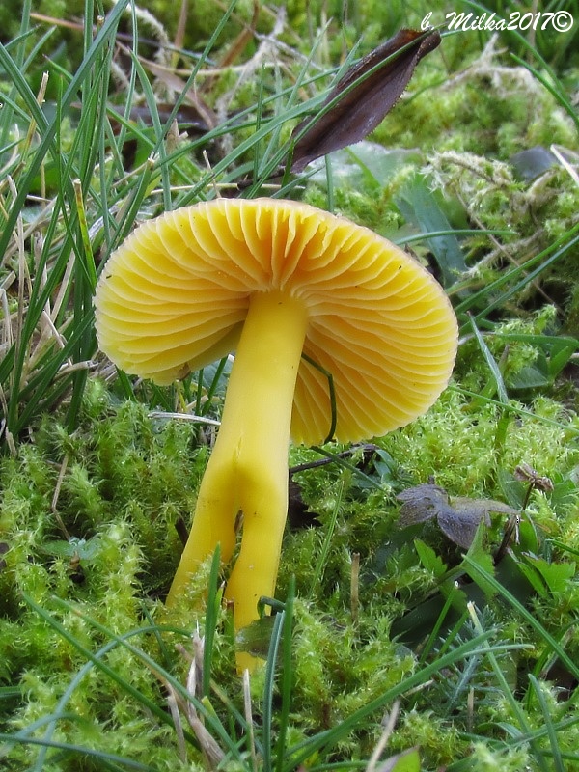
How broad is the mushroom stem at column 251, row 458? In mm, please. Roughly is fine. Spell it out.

nine millimetres

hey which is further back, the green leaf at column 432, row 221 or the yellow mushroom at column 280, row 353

the green leaf

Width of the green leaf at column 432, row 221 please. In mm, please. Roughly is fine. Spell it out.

five millimetres

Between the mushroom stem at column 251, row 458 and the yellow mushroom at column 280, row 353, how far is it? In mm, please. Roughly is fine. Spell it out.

thirteen millimetres

